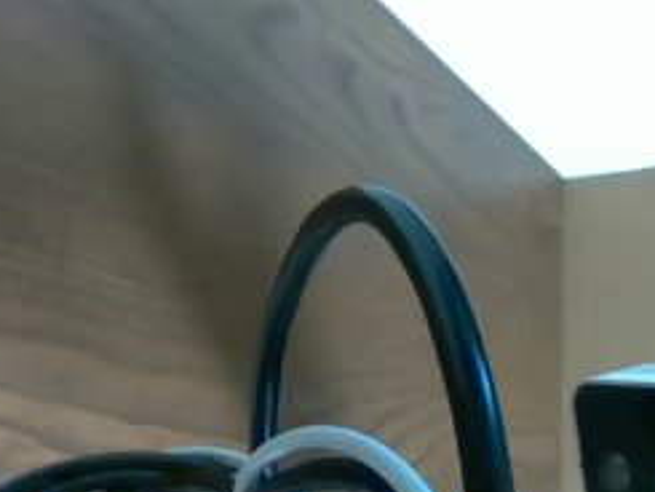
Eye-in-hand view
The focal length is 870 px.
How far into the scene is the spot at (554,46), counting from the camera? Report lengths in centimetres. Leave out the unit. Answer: 72
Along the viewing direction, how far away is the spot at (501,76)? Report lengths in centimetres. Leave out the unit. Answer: 78
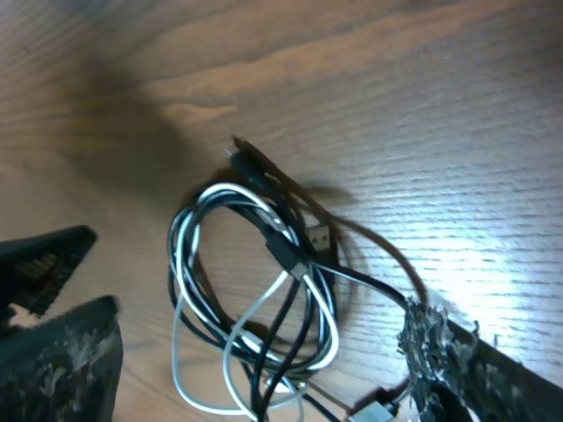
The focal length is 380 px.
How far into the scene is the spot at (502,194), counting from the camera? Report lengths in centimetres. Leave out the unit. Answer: 15
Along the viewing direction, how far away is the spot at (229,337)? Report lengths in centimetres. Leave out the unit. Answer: 26
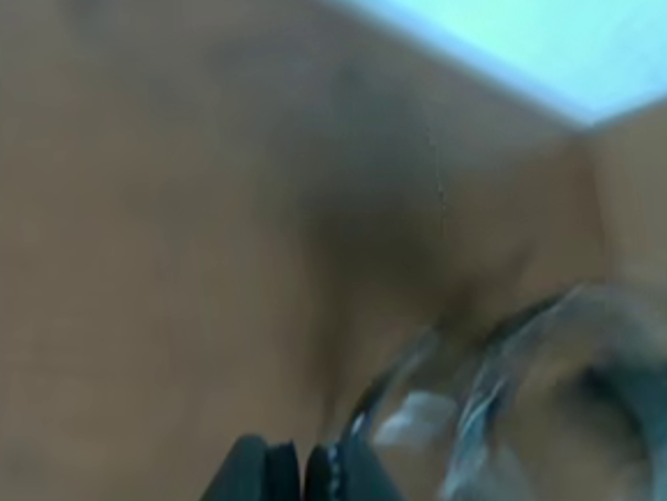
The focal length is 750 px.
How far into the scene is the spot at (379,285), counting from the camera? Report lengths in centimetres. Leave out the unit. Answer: 57
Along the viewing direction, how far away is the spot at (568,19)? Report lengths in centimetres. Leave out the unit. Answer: 75
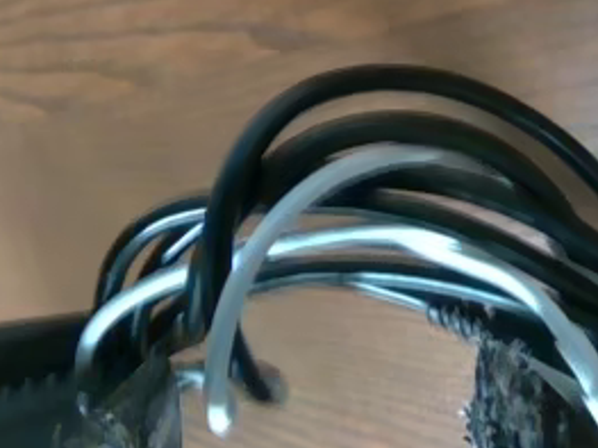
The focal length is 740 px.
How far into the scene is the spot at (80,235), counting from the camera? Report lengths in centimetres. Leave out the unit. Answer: 39
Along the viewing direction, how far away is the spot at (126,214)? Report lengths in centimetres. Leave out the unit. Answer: 36
